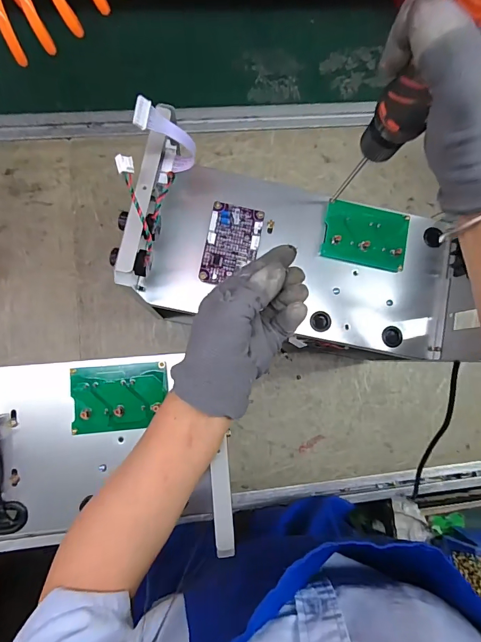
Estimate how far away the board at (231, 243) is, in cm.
42.5
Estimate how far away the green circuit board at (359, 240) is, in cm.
45.5
